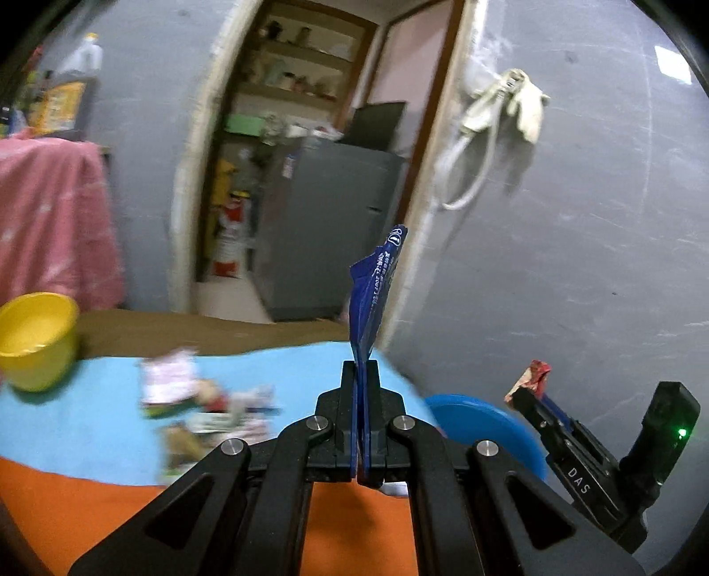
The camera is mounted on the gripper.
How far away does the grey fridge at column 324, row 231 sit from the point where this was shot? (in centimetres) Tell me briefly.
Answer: Close to 112.8 cm.
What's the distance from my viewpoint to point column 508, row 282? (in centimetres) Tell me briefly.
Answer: 69.5 cm, roughly.
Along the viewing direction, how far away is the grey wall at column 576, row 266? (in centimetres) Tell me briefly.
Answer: 50.4 cm, roughly.
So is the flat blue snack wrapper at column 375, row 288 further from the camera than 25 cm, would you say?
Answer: Nope
